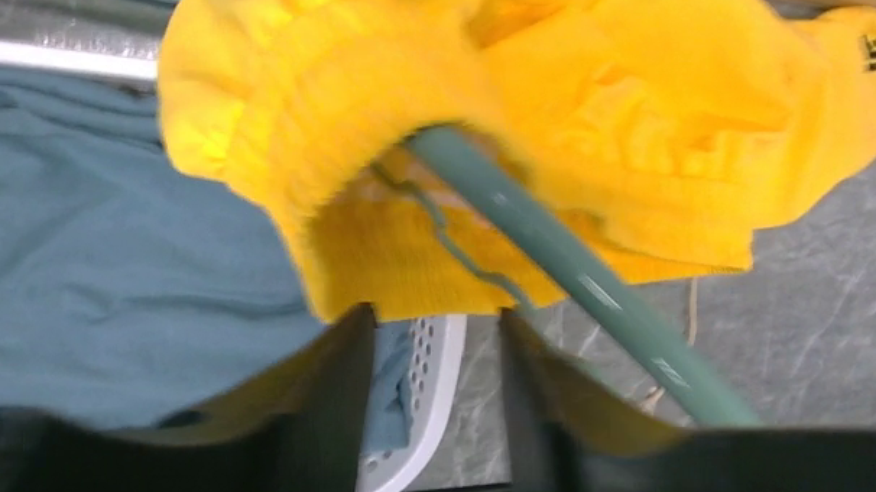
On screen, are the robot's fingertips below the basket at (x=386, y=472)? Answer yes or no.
No

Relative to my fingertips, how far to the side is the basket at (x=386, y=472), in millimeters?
Left by 38 millimeters

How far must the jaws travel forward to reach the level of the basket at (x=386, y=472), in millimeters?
28 millimeters

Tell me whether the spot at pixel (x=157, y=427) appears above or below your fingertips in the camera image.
Below

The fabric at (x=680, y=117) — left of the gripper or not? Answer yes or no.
No

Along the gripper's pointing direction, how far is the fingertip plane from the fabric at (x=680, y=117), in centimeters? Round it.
18 centimeters

